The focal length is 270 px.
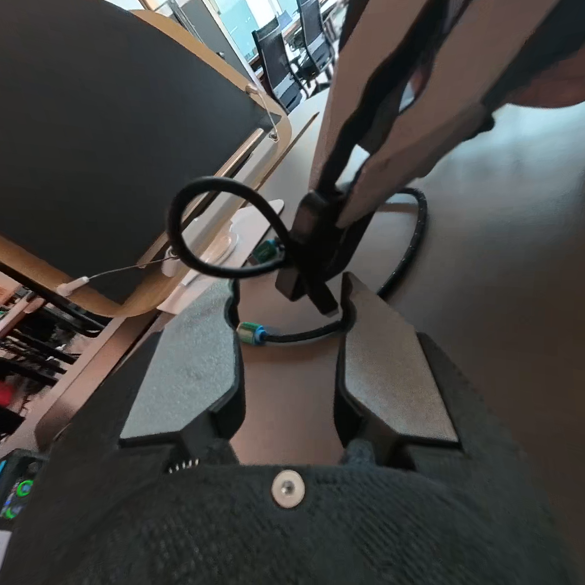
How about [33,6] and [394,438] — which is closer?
[394,438]

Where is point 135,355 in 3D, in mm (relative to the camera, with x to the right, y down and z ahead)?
(-47, 19, 82)

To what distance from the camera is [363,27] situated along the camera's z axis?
4.57 inches

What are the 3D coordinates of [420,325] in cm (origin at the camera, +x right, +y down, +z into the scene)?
(8.4, 2.2, 18.0)

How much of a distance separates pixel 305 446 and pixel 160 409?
13.0cm

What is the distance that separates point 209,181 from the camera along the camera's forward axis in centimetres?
9.1

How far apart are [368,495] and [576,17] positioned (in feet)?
0.482

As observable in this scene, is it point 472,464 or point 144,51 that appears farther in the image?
point 144,51

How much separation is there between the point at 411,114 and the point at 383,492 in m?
0.122

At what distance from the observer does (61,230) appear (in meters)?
0.230

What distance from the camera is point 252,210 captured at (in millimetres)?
471

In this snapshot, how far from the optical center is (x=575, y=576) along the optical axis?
92 millimetres

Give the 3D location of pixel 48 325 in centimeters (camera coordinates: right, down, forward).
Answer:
(-227.5, 31.6, 253.6)

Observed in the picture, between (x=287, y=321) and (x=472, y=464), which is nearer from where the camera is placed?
(x=472, y=464)

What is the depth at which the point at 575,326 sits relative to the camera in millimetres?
136

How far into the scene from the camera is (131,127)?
0.916 ft

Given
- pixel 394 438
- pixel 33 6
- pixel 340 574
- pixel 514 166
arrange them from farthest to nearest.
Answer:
1. pixel 33 6
2. pixel 514 166
3. pixel 394 438
4. pixel 340 574

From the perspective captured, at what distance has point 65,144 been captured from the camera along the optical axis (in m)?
0.254

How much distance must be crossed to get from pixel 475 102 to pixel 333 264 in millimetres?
82

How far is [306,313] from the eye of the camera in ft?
0.805

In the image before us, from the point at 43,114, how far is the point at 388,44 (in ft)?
1.033

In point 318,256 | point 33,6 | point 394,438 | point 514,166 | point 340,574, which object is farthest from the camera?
point 33,6

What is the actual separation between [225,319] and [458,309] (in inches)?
5.89
